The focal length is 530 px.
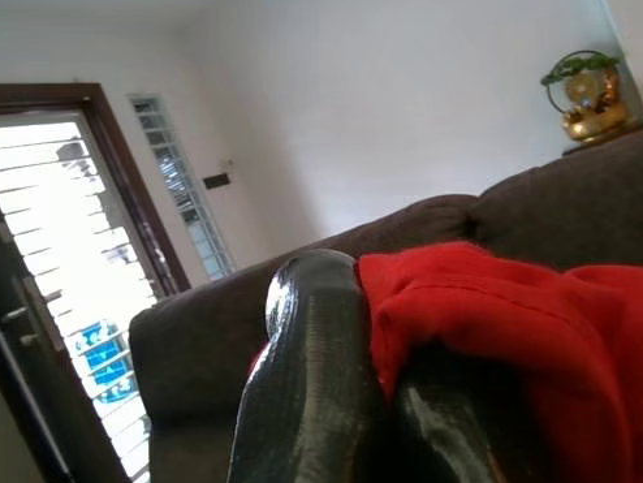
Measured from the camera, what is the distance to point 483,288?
0.063m

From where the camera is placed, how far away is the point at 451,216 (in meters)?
0.720

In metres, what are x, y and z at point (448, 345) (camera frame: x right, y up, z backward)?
(0.014, -0.012, -0.060)

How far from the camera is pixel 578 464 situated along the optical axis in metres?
0.061

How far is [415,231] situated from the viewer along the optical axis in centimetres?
73.0

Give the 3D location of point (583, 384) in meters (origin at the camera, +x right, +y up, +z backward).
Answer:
(0.030, -0.016, -0.059)

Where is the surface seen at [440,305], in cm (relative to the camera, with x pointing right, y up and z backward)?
(1.4, -0.7, -6.1)

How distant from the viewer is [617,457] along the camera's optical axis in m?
0.061

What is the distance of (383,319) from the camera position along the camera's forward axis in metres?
0.063

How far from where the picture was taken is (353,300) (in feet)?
0.217

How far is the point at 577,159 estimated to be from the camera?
652 mm

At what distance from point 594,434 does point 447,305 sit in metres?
0.023

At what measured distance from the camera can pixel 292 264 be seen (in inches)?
3.22

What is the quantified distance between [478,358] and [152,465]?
994mm
